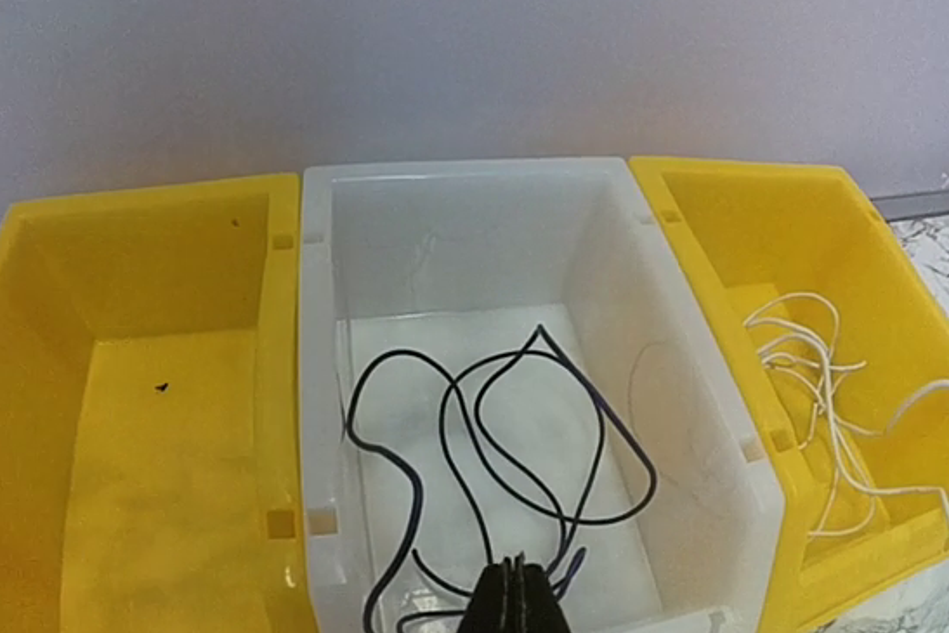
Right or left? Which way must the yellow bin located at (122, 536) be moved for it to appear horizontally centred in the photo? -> Right.
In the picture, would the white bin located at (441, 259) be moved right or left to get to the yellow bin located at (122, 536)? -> Left.
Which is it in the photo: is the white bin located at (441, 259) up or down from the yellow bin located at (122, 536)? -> Up.
